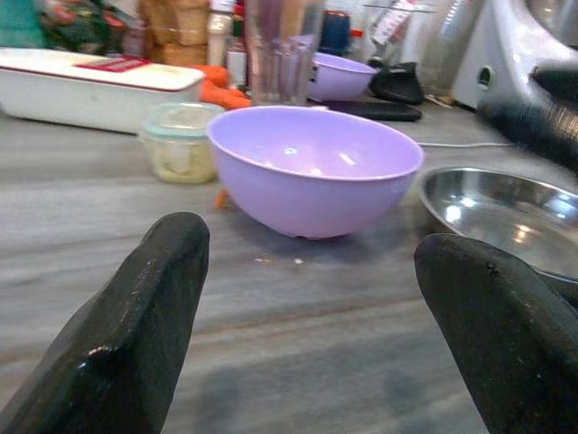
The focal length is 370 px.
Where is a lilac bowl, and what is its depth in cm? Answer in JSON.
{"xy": [312, 166], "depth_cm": 29.5}
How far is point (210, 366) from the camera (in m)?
0.15
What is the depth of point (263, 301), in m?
0.19
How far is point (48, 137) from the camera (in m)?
0.34
